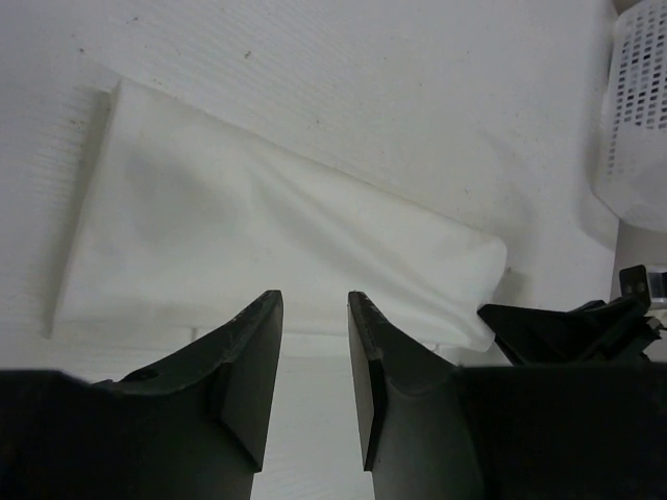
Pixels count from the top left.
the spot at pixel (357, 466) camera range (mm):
289
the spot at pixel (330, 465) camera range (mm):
271
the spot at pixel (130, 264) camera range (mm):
181
